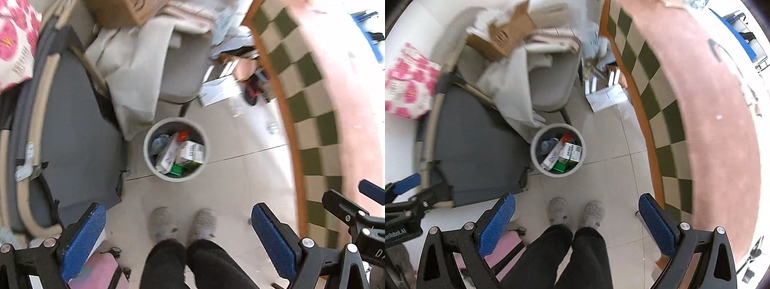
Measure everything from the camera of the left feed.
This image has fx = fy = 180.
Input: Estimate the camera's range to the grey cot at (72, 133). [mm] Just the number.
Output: 359
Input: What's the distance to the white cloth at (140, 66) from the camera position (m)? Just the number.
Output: 0.439
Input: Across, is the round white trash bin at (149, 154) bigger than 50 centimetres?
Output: no
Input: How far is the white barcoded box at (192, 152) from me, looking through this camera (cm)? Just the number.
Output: 68.4
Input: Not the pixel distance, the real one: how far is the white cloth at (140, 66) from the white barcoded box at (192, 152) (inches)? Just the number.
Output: 14.5
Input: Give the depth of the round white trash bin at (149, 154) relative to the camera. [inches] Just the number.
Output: 27.4
